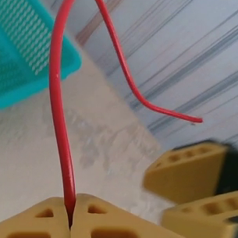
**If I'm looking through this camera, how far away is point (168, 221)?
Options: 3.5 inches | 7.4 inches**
7.4 inches

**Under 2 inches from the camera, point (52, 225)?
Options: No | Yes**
No

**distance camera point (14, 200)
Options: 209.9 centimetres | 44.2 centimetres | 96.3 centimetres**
44.2 centimetres

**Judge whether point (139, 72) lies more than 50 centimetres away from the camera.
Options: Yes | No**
Yes

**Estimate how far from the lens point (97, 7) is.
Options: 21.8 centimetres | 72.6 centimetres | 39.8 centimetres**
72.6 centimetres

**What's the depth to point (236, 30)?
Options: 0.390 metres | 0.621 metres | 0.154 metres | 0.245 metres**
0.621 metres

